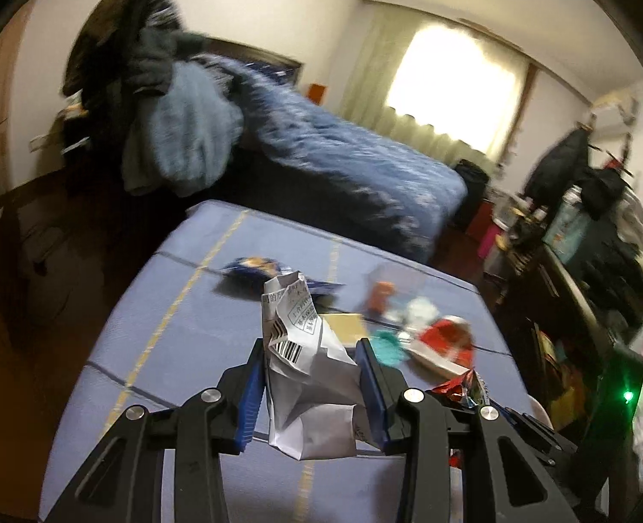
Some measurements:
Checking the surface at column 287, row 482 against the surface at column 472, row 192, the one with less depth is the surface at column 287, row 482.
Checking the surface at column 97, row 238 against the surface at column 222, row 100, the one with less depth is the surface at column 222, row 100.
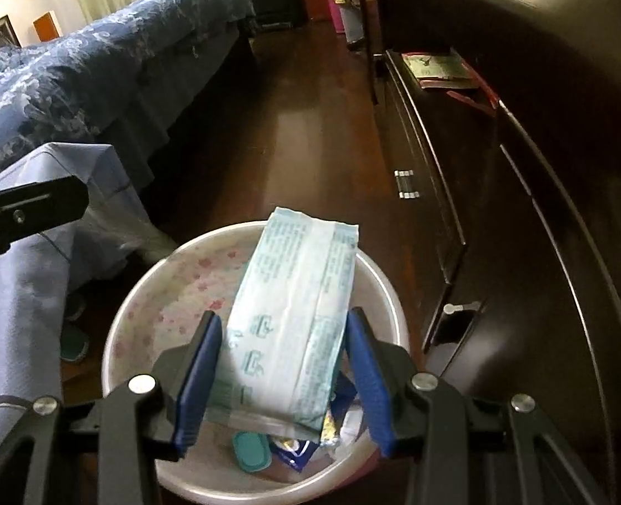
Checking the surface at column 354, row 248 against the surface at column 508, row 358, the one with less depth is the surface at column 354, row 248.
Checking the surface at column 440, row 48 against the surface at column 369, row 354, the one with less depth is the surface at column 369, row 354.
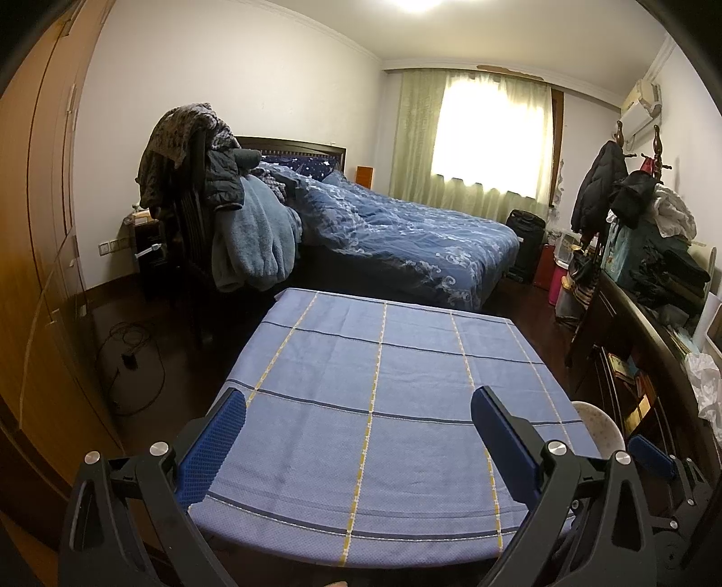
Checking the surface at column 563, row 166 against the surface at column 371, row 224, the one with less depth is the surface at column 371, row 224.
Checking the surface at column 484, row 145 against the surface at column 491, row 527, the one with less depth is the surface at column 491, row 527.
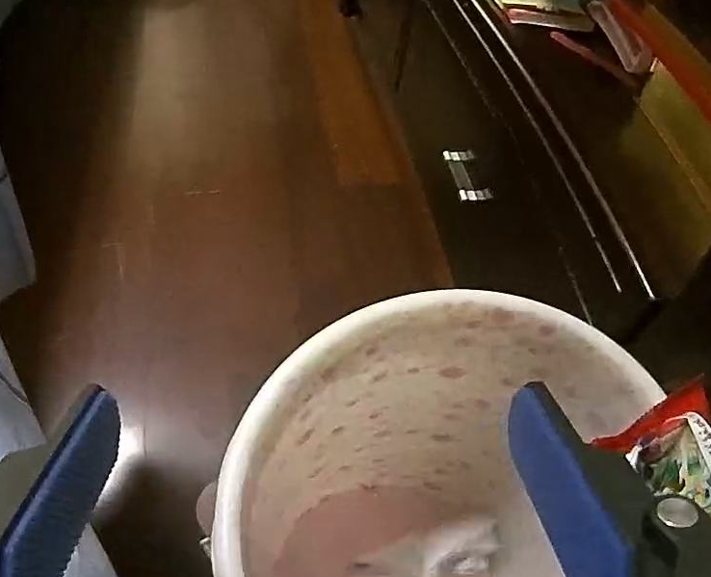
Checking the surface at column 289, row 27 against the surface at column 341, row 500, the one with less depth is the surface at column 341, row 500.
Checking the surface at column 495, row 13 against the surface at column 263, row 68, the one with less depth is the surface at column 495, row 13.
